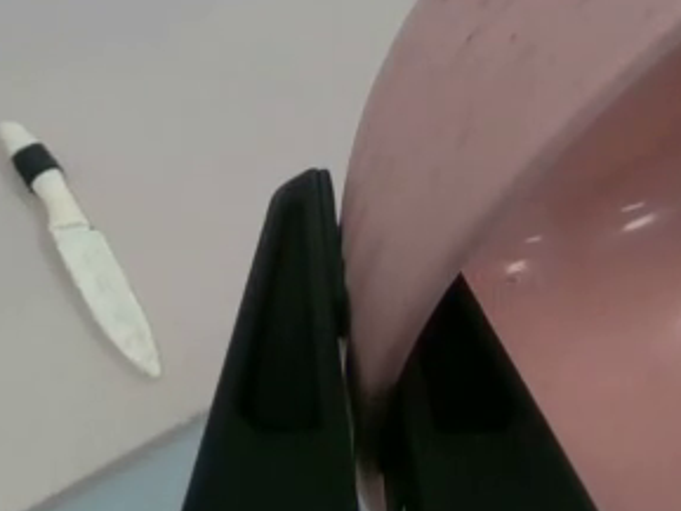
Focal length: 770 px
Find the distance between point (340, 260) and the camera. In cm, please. 9.4 centimetres.
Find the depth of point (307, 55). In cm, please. 56.7 centimetres.
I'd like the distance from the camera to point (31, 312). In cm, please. 39.3 centimetres.
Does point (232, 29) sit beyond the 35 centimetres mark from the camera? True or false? True.
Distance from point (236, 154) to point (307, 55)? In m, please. 0.121 metres.
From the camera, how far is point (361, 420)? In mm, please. 85 millimetres.
